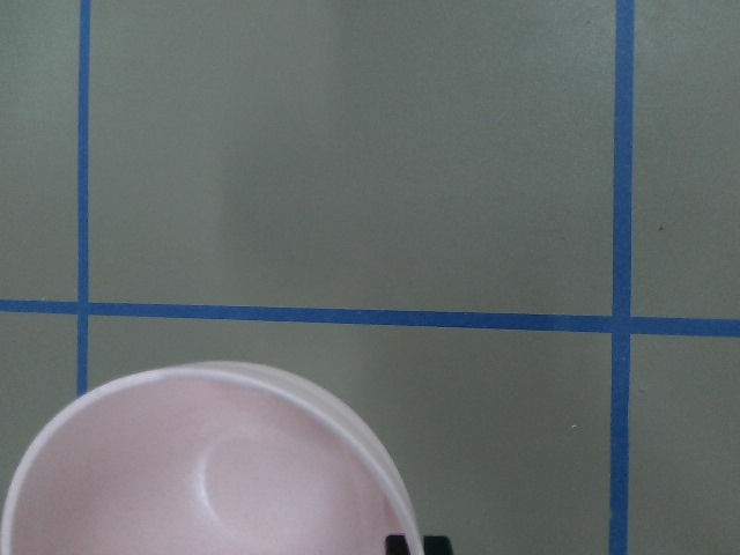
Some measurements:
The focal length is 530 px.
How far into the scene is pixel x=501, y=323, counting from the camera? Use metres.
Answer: Its depth is about 0.337 m.
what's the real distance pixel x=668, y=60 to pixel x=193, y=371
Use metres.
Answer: They're about 0.313 m apart.
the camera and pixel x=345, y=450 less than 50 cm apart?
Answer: yes
